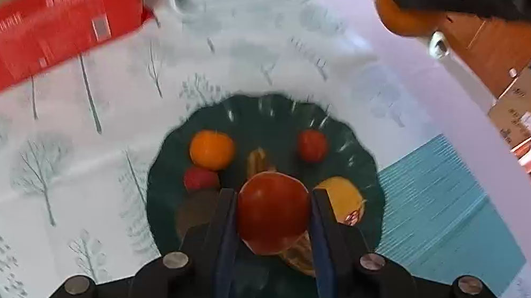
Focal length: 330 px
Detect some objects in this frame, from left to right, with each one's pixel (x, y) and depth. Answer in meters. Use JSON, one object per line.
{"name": "small red fruit", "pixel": [196, 178], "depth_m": 0.309}
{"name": "yellow round fruit", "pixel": [347, 203], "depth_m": 0.290}

